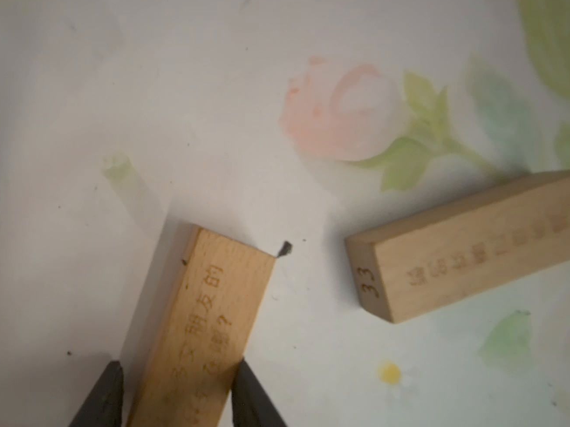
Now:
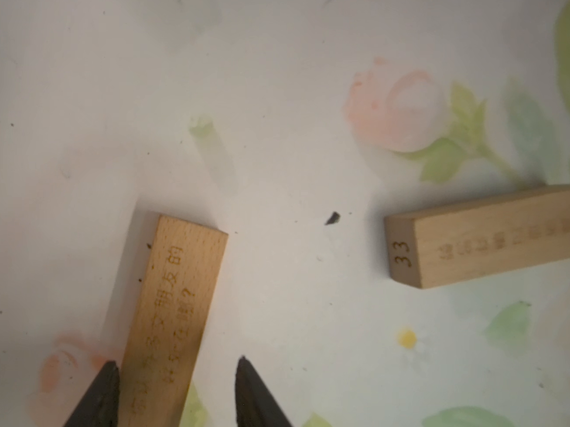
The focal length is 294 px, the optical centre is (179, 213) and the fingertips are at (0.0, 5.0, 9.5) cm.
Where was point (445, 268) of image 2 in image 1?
[418, 296]
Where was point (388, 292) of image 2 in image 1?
[360, 325]
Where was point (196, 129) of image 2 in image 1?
[111, 171]
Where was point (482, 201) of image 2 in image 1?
[455, 206]
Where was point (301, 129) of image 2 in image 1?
[235, 151]
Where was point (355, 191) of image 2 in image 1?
[307, 214]
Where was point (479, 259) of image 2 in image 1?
[457, 279]
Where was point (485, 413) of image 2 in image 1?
out of view
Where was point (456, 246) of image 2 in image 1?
[428, 268]
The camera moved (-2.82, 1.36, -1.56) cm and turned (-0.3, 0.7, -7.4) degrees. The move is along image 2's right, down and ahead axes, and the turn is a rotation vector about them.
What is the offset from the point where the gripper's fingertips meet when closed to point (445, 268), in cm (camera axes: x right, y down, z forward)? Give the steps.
In image 1: (418, 296)
Lens distortion: small
Without the rotation = (418, 296) rotated by (0.3, -0.7, 7.4) degrees = (399, 323)
Disparity in y = 323 - 268 = 55 px
Pixels from centre = 323 - 213 = 110 px
Depth = (focal length * move down - pixels from centre * move ahead) / disparity = (294 * 1.36 - 110 * (-1.56)) / 55 = (399.84 - (-171.6)) / 55 = 571.44 / 55 = 10.4 cm
Right of the camera = (x - centre x) * depth / focal length = (445 - 179) * 10.4 / 294 = 9.4 cm
Down from the camera = (y - centre y) * depth / focal length = (268 - 213) * 10.4 / 294 = 1.9 cm
Offset = (right, down, depth) - fingertips = (9.4, 1.9, 10.4) - (0.0, 5.0, 9.5) = (9.4, -3.1, 0.9) cm
Between the fingers? no
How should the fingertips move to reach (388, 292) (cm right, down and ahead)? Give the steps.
In image 1: (360, 325)
Lens distortion: small
Without the rotation = (360, 325) rotated by (0.3, -0.7, 7.4) degrees = (339, 344)
Disparity in y = 344 - 292 = 52 px
Pixels from centre = 344 - 213 = 131 px
Depth = (focal length * move down - pixels from centre * move ahead) / disparity = (294 * 1.36 - 131 * (-1.56)) / 52 = (399.84 - (-204.36)) / 52 = 604.2 / 52 = 11.6 cm
Right of the camera = (x - centre x) * depth / focal length = (388 - 179) * 11.6 / 294 = 8.2 cm
Down from the camera = (y - centre y) * depth / focal length = (292 - 213) * 11.6 / 294 = 3.1 cm
Offset = (right, down, depth) - fingertips = (8.2, 3.1, 11.6) - (0.0, 5.0, 9.5) = (8.2, -1.9, 2.1) cm
Between the fingers? no
